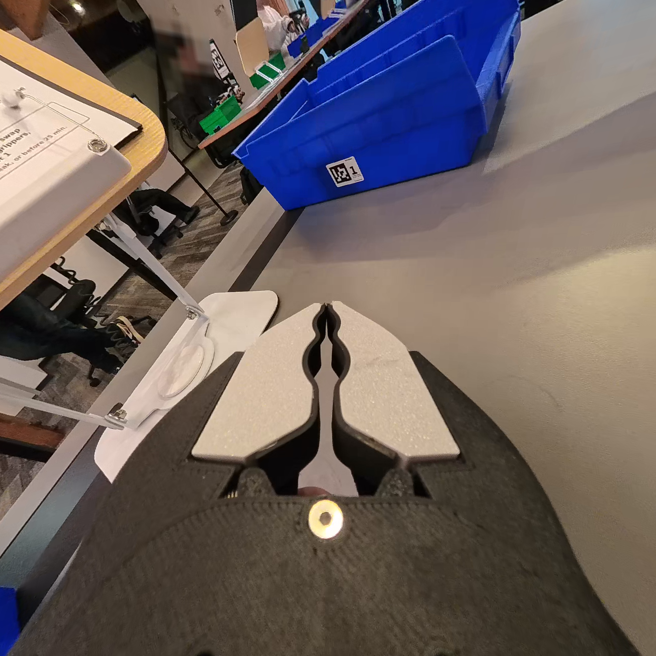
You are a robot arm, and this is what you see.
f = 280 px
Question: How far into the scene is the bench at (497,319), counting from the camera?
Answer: 168 mm

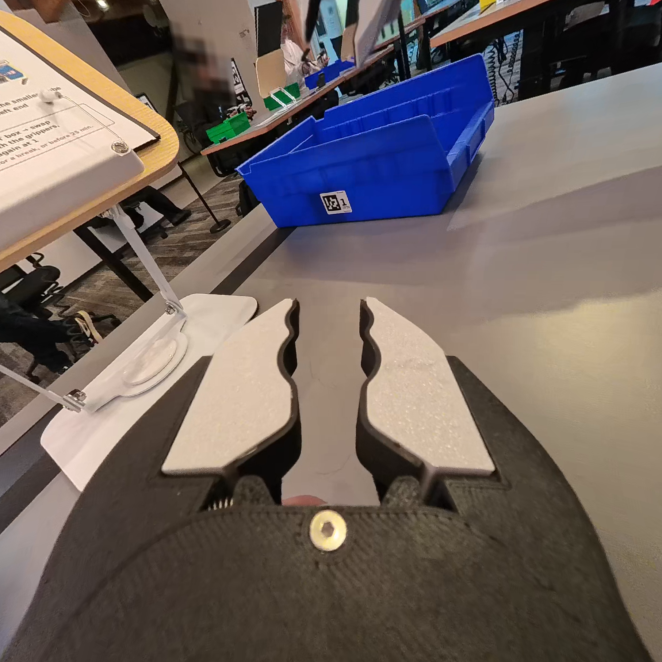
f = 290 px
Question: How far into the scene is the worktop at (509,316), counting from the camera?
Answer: 207 mm

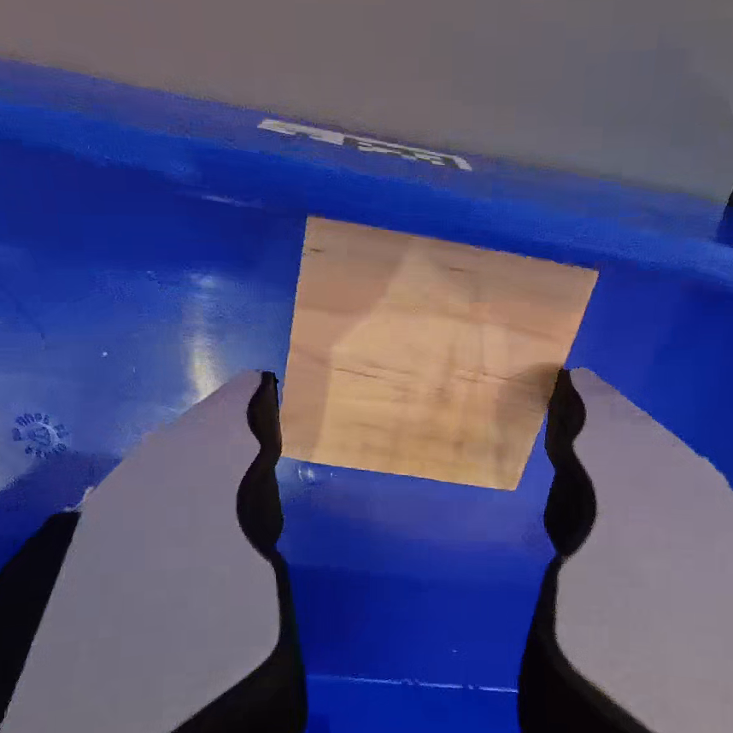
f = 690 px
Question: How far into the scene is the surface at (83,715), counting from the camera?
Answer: 64 mm

